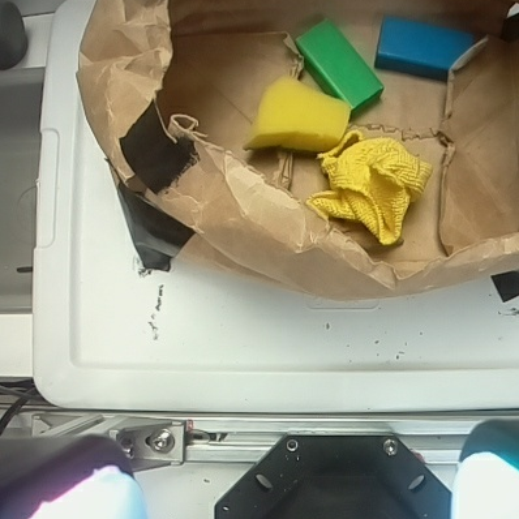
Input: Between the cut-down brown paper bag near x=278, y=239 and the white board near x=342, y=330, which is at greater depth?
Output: white board
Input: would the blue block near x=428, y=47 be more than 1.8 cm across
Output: Yes.
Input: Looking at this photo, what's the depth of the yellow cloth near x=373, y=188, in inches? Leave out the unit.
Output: 9.4
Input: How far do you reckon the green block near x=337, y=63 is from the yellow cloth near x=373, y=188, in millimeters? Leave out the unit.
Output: 104
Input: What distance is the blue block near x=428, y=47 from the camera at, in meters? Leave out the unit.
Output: 0.276
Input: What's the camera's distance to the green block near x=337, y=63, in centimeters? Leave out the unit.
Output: 27.8
